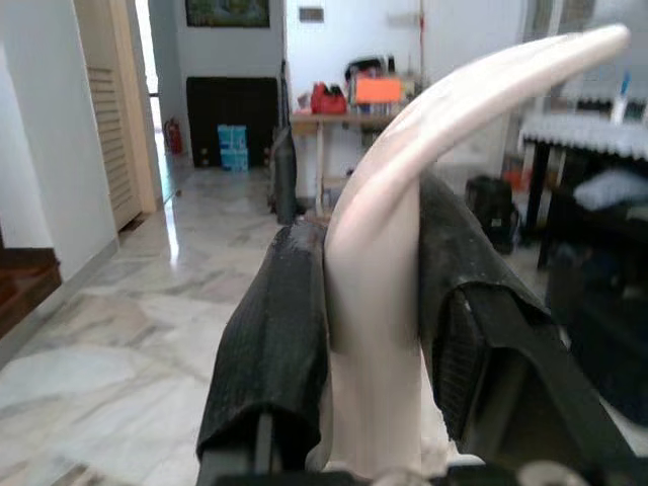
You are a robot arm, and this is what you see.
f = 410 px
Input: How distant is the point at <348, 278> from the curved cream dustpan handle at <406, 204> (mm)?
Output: approx. 17 mm
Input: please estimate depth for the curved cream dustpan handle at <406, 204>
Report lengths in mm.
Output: approx. 71 mm
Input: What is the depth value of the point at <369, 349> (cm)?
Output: approx. 8.1 cm
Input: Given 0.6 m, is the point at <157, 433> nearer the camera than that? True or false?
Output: false
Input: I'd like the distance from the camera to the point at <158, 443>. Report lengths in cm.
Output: approx. 100.6 cm
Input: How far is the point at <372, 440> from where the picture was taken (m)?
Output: approx. 0.090 m
